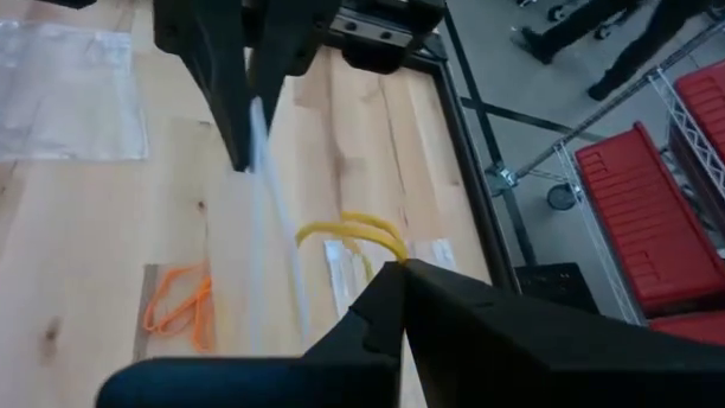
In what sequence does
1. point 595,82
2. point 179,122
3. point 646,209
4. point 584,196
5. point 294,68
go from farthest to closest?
point 595,82 > point 584,196 > point 646,209 > point 179,122 > point 294,68

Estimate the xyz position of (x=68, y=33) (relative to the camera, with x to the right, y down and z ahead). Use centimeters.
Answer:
(-29.2, -16.8, 38.0)

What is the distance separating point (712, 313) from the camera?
37.31 inches

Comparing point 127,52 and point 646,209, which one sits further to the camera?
point 646,209

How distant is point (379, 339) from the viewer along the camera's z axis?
0.06m

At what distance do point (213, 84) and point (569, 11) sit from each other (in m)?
3.54

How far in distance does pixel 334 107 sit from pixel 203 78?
329 millimetres

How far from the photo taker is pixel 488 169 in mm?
1580

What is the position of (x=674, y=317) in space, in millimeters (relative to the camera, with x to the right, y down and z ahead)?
(821, 298, 994)

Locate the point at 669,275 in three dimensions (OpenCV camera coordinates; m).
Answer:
(0.829, 0.193, 1.020)

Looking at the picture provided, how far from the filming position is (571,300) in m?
0.71

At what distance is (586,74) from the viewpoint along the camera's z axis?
8.912 ft

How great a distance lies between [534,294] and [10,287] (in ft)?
2.27

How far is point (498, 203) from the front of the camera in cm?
162.9

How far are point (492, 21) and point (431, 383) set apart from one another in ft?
9.30

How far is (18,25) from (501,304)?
0.49 metres

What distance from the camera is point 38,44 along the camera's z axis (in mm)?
362

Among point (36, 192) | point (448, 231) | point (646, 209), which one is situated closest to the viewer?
point (36, 192)

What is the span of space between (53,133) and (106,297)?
155 millimetres

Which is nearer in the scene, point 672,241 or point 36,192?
point 36,192

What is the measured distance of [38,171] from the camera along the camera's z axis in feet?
1.01

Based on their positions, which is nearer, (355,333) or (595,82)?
(355,333)

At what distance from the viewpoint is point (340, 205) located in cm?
41.4
